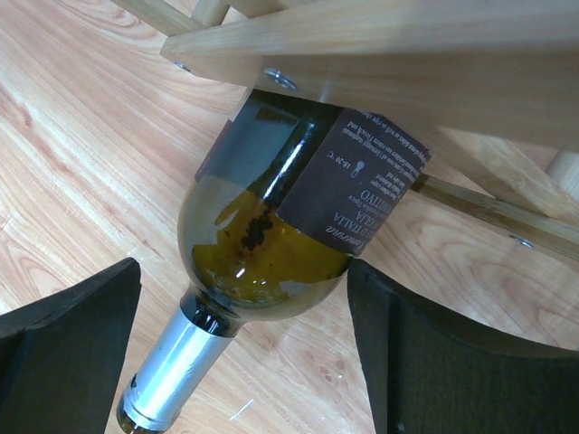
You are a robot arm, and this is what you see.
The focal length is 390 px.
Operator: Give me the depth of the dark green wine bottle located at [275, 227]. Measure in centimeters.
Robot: 12.4 centimeters.
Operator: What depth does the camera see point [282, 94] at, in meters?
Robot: 0.126 meters.
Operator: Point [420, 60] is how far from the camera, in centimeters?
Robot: 6.3 centimeters.
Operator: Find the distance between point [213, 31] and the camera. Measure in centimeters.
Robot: 12.9 centimeters.
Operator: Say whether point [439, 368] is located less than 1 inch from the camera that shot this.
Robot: No.
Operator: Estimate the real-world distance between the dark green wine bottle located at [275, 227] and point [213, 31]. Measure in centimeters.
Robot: 6.9 centimeters.
